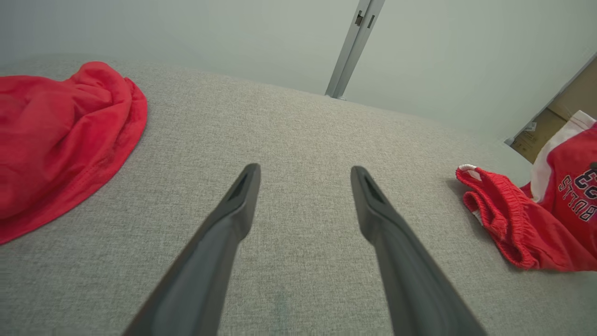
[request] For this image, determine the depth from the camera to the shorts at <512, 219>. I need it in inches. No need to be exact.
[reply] 9 inches, roughly.
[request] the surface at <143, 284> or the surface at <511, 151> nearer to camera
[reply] Going with the surface at <143, 284>.
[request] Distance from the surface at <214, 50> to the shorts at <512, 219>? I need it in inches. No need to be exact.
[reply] Straight line: 26 inches.
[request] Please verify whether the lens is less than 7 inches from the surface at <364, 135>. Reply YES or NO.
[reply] NO
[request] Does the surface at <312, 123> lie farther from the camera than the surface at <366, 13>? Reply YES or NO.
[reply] NO
